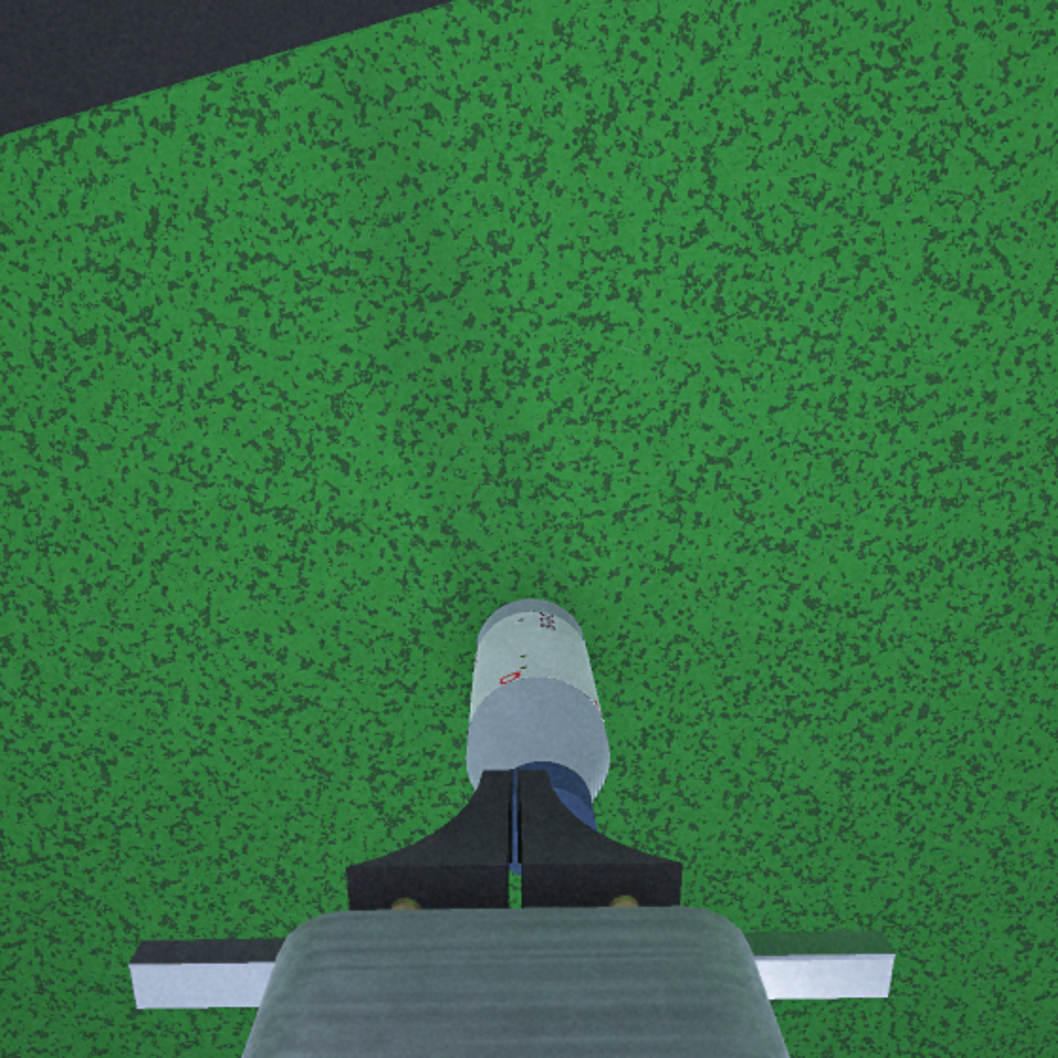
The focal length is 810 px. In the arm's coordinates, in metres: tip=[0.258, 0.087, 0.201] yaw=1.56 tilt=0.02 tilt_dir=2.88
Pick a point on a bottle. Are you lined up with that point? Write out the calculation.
Bottle: pixel (537, 707)
Spot straight below the gripper: (511, 562)
Error right in the picture ~ 0.007 m
Error up in the picture ~ -0.018 m
Picture right, in the arm's axes = (cos(yaw), sin(yaw)) = (cos(1.56), sin(1.56)) = (0.011, 1.000)
Picture up, in the arm's axes = (-sin(yaw), cos(yaw)) = (-1.000, 0.011)
Move = error right * picture right + error up * picture up = 0.007 * (0.011, 1.000) + (-0.018) * (-1.000, 0.011) = (0.018, 0.007) m
Target = tip + move = (0.258, 0.087) + (0.018, 0.007) = (0.276, 0.094) m
Distance to move = sqrt(0.018**2 + 0.007**2) = 0.019 m
Lined up (within 0.02 m)? 0.019 < 0.02, so yes
